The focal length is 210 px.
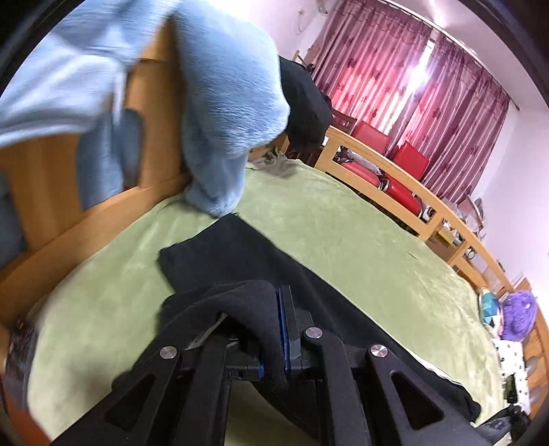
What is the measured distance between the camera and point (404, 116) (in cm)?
155.4

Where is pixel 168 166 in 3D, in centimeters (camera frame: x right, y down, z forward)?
(-21.3, -15.0, 38.9)

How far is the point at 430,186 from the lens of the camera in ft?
6.00

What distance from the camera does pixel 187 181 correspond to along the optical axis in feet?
1.53

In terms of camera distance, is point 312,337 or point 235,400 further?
point 235,400

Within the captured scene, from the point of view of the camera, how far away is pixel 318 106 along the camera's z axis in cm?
56.1

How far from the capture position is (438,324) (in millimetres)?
483

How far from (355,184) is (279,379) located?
3.316 ft

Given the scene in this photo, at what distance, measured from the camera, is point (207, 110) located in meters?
0.28

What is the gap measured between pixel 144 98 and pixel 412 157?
2210mm

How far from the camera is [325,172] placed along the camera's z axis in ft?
3.17

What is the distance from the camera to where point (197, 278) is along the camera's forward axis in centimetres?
31.5

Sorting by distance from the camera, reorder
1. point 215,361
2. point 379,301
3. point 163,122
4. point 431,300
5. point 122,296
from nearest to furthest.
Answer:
point 215,361
point 122,296
point 163,122
point 379,301
point 431,300

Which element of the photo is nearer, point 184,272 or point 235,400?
point 235,400

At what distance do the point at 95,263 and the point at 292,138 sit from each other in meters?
0.68

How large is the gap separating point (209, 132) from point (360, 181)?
812mm

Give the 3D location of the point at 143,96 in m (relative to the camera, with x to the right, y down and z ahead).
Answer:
(-0.201, -0.225, 0.233)

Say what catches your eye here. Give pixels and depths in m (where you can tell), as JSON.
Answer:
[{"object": "dark remote", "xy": [17, 357]}, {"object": "light blue fleece", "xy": [226, 103], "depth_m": 0.280}, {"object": "green bedspread", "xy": [361, 246], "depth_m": 0.627}]
